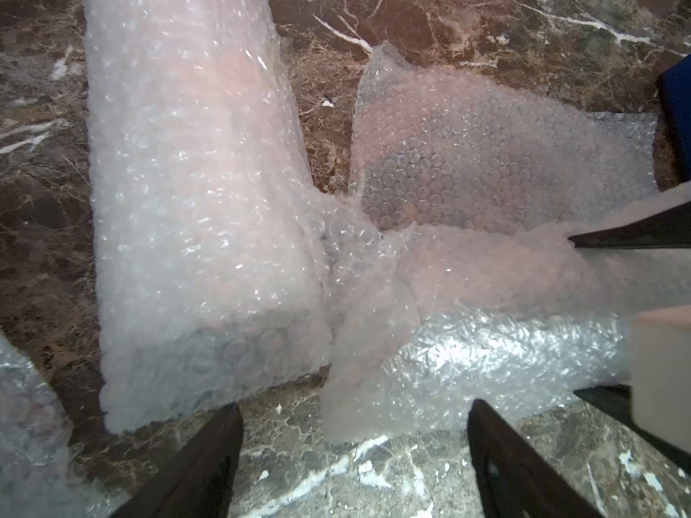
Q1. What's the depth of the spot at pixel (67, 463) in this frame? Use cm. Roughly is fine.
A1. 13 cm

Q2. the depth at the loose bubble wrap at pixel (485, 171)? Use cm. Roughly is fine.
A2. 23 cm

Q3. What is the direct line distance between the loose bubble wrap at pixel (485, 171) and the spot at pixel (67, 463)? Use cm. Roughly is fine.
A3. 29 cm

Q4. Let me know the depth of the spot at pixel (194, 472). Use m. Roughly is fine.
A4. 0.07 m

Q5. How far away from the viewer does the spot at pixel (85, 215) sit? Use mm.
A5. 180 mm

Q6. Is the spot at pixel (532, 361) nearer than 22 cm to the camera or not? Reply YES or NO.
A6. YES

